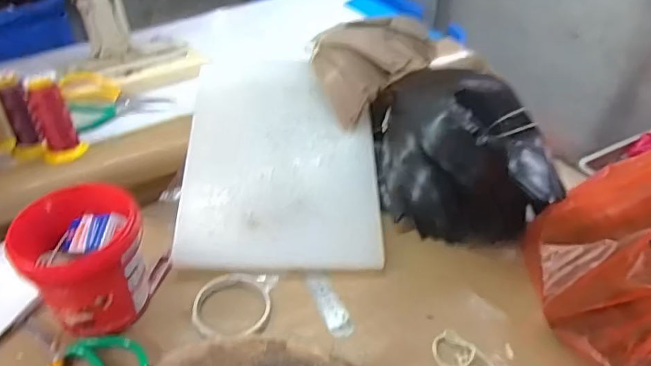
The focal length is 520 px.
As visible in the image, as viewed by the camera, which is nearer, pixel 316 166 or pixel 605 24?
pixel 316 166

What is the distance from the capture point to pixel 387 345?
0.548 meters

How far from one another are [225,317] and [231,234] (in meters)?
0.107

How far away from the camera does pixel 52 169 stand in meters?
0.705

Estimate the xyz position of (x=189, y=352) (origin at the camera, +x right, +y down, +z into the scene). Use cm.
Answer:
(-13.9, 17.3, 51.5)

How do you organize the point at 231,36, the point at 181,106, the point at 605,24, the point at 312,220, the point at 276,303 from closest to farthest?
1. the point at 276,303
2. the point at 312,220
3. the point at 181,106
4. the point at 605,24
5. the point at 231,36

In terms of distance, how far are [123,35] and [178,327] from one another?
577 millimetres

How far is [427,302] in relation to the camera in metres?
0.595

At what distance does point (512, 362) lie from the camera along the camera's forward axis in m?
0.535

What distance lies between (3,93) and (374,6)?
0.744m

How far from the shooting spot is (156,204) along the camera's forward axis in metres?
0.749

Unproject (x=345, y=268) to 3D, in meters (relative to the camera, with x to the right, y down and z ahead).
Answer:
(0.022, 0.102, 0.627)

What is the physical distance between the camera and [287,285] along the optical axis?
60.6 centimetres

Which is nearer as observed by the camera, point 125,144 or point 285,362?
point 285,362

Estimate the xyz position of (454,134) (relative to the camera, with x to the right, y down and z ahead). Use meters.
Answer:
(0.136, -0.052, 0.586)

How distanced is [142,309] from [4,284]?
0.204m

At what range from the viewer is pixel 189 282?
1.963 feet

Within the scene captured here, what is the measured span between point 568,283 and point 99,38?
807mm

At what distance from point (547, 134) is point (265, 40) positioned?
3.448ft

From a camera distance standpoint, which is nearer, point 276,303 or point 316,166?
point 276,303

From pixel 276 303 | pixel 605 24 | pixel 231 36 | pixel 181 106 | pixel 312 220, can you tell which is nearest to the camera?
pixel 276 303

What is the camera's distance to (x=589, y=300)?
0.518 metres

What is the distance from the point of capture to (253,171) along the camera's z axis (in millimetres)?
691
